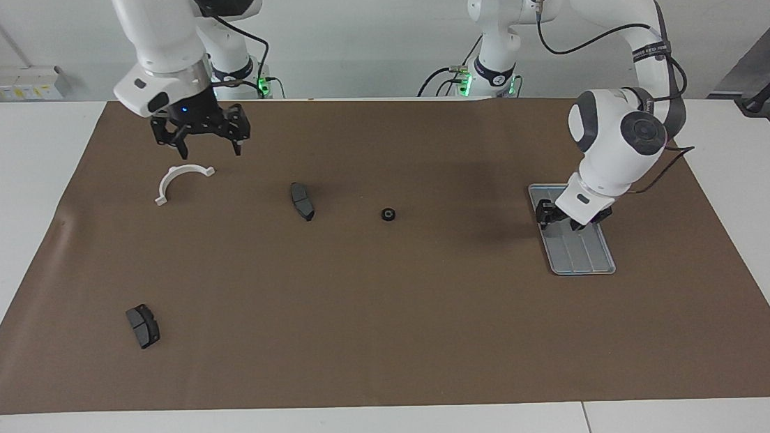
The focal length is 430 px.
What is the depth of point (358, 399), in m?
0.79
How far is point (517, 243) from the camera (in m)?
0.98
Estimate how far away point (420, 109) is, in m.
1.23
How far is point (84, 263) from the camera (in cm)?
92.9
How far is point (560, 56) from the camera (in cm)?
194.2
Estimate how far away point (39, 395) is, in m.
0.78
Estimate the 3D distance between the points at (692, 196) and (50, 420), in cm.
146.3
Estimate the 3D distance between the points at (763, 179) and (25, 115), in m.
1.98
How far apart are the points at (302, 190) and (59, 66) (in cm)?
58.3
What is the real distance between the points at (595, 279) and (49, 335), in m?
1.13
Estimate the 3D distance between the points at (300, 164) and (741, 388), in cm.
102.7
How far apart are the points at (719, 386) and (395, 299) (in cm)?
63.4
